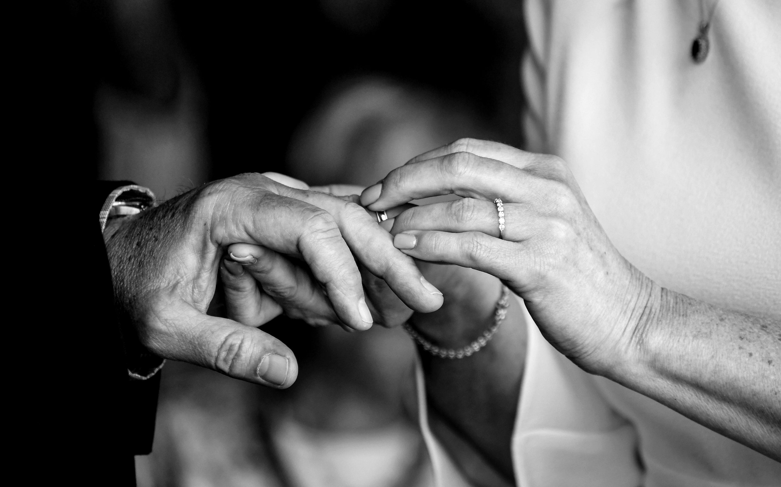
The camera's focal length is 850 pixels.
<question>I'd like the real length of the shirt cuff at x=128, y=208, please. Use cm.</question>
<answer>Approx. 10 cm</answer>
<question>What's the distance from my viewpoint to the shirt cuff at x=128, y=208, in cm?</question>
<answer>Approx. 46 cm</answer>
